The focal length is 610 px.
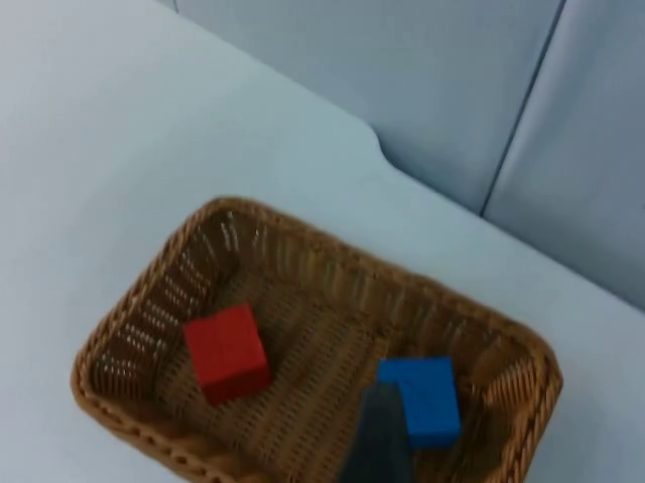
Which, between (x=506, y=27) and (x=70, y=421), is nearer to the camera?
(x=506, y=27)

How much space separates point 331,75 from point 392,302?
0.240m

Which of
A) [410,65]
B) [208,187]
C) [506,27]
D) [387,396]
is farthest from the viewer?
[208,187]

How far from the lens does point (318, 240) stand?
456mm

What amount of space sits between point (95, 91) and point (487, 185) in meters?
0.395

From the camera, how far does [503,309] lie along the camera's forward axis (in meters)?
0.491

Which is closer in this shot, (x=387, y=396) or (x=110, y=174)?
(x=387, y=396)

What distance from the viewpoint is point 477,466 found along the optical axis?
412mm

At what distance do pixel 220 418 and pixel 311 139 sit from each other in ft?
0.901

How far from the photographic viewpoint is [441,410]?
390 millimetres

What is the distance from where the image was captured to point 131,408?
417 millimetres

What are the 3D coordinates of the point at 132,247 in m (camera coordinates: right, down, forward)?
(-0.163, -0.010, 0.532)

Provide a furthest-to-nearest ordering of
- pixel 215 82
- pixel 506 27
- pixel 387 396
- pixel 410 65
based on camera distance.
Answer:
pixel 215 82
pixel 410 65
pixel 506 27
pixel 387 396

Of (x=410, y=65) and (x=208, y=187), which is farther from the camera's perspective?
(x=208, y=187)

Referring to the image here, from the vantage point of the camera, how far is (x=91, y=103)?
61.3cm

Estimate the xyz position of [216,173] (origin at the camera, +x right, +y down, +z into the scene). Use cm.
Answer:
(-9.7, -7.9, 56.8)

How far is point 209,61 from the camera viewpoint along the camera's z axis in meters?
0.637

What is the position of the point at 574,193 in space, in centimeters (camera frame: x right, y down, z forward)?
(19.9, -5.1, 48.6)

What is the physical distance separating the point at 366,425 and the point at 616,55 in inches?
14.16

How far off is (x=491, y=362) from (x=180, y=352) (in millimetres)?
231

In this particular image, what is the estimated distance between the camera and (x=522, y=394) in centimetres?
40.8

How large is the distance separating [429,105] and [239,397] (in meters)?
0.284

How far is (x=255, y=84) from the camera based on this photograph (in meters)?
0.620
